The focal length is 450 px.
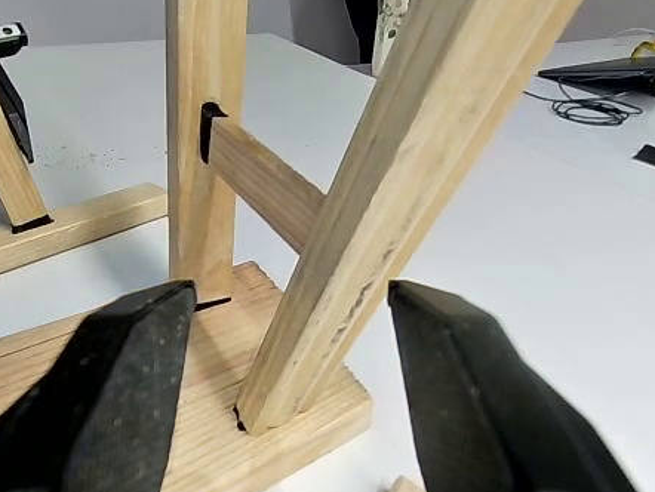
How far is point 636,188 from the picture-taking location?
481 millimetres

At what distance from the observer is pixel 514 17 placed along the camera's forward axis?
93 mm

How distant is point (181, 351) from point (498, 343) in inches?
2.47

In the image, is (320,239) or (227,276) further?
(227,276)

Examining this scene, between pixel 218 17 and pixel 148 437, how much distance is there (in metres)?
0.182

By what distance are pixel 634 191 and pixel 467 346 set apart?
503 millimetres

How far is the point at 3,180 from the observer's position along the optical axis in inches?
11.38

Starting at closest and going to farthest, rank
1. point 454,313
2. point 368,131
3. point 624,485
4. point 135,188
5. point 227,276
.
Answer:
1. point 624,485
2. point 454,313
3. point 368,131
4. point 227,276
5. point 135,188

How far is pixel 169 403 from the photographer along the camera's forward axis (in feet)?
0.279

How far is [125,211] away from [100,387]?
0.312 meters

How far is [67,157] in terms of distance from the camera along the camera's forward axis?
0.429 meters

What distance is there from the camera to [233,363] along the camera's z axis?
224mm

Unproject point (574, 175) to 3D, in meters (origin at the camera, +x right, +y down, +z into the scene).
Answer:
(0.261, -0.074, 0.493)

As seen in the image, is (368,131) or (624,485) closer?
(624,485)

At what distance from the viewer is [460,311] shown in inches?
3.16

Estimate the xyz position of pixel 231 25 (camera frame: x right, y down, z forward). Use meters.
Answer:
(-0.043, -0.098, 0.203)

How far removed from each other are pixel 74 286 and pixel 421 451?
0.279 meters

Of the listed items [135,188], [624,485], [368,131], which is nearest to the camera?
[624,485]

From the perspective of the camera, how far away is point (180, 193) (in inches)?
8.71

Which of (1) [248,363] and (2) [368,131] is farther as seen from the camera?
(1) [248,363]

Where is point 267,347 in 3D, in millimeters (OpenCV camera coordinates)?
(-23, 39, 171)

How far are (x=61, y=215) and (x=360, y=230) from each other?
28.7 centimetres

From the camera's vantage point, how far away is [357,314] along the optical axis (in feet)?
0.512
